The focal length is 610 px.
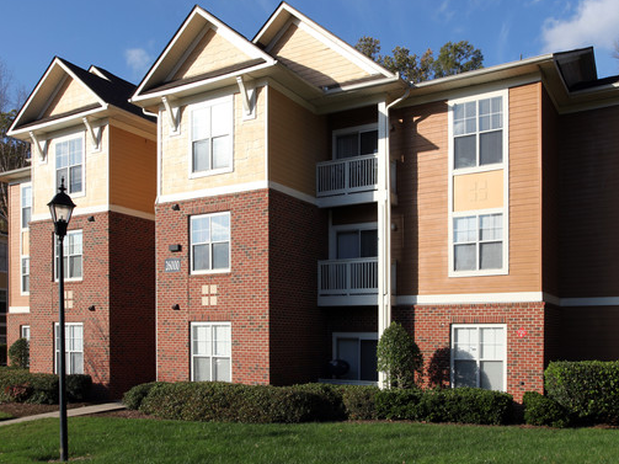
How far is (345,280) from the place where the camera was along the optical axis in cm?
1667

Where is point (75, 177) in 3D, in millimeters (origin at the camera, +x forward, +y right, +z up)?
(19863, -7496, 1743)

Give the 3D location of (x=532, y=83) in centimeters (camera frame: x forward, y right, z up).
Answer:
(1464, 546, 366)

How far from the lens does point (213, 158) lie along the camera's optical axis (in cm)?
1663

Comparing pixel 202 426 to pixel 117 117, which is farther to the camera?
pixel 117 117

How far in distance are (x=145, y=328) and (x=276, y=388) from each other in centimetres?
728

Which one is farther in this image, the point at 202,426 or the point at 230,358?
the point at 230,358

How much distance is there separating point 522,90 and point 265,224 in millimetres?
7206

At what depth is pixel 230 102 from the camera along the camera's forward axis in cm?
1636

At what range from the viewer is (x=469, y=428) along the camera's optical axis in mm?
11998

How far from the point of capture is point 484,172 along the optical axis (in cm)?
1517

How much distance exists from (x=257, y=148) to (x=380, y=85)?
11.7ft

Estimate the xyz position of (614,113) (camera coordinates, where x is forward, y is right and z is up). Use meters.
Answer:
(15.87, 8.16, 3.16)

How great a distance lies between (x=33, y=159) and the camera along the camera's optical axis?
68.2ft

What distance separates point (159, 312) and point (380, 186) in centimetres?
710

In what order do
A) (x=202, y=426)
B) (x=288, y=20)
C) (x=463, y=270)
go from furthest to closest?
(x=288, y=20) → (x=463, y=270) → (x=202, y=426)

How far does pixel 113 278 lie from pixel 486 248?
1107 centimetres

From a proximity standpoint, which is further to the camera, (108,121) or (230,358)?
(108,121)

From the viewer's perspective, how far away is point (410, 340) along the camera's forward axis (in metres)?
14.8

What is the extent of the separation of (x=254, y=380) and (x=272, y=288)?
232 centimetres

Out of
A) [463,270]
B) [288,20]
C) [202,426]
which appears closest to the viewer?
[202,426]

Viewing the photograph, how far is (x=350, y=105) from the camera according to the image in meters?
16.9

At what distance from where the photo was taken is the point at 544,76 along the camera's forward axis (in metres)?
14.8
